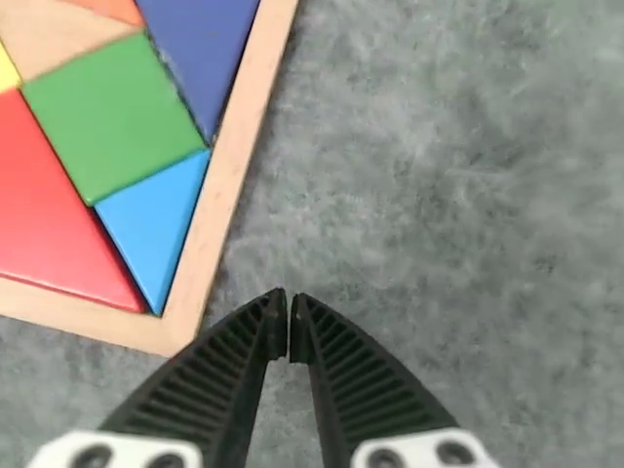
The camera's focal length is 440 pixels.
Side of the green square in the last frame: left.
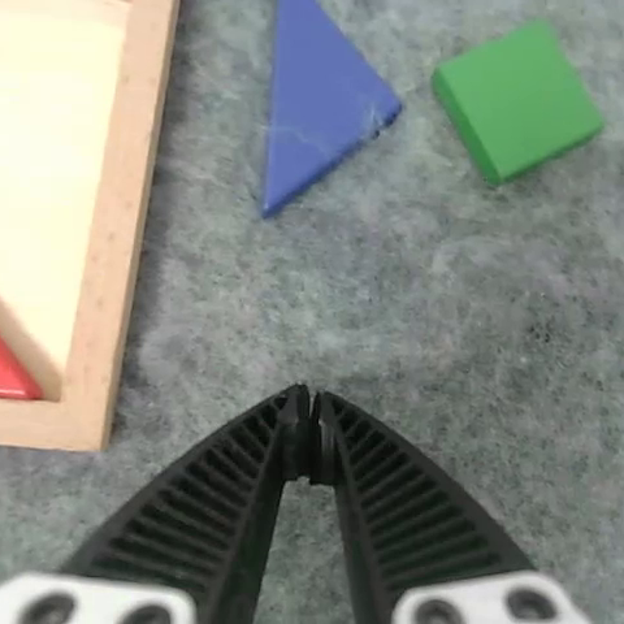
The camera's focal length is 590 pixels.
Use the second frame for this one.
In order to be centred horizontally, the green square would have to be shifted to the left.
